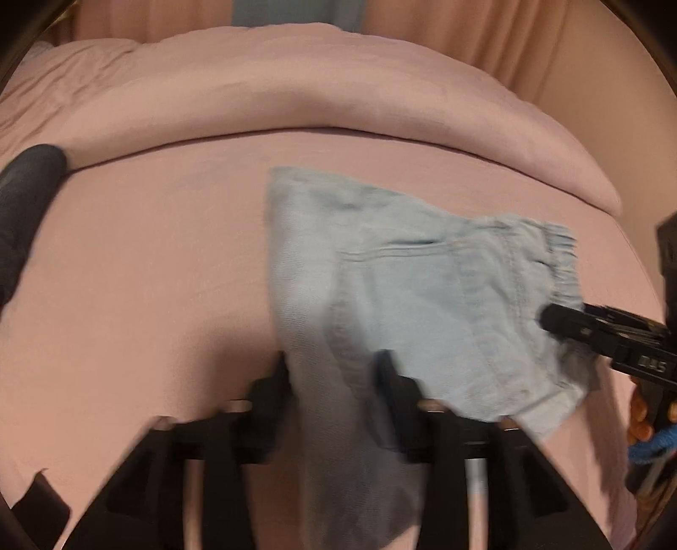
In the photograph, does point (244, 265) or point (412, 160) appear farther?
point (412, 160)

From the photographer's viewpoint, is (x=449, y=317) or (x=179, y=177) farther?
(x=179, y=177)

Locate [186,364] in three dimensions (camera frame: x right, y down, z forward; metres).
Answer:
(-0.079, 0.038, 0.120)

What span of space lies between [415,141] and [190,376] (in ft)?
1.125

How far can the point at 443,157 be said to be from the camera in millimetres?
280

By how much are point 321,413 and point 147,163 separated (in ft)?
0.948

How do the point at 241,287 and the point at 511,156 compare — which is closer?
the point at 241,287

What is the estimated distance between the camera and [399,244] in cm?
16.5

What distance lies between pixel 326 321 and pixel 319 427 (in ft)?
0.174

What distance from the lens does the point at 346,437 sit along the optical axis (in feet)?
0.356

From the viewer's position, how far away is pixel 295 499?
94 mm

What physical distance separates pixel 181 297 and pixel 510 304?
8.68 inches

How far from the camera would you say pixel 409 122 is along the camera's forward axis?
268mm

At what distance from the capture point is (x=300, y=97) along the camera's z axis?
22.9 centimetres

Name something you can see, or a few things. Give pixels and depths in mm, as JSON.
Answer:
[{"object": "rolled-up pink duvet", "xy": [296, 93], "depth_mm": 225}, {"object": "pink bed sheet", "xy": [148, 275], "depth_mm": 142}, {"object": "light blue denim pants", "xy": [423, 305], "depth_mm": 151}]

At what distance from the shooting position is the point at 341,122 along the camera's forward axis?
26.4cm

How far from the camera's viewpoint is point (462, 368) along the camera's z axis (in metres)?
0.138

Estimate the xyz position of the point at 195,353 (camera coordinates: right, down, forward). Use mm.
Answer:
(-75, 33, 124)
